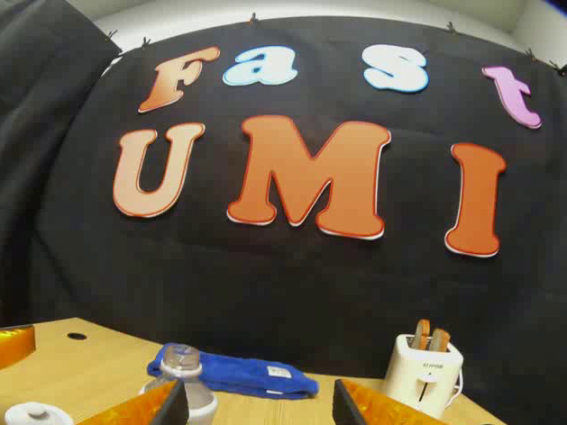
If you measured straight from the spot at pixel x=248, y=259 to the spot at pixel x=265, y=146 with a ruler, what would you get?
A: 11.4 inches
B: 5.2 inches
A

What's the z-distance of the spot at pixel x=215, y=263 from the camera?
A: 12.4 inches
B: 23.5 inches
B

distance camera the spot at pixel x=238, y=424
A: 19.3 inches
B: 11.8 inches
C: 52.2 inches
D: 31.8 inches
B

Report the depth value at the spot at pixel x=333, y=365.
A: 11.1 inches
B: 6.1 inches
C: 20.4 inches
C

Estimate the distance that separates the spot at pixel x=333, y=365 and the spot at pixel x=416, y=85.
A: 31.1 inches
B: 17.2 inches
A

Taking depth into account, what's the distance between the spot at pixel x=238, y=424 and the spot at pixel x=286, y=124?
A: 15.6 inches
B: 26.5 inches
B

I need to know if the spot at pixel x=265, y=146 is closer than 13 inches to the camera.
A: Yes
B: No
B

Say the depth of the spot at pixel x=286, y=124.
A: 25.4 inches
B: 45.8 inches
A

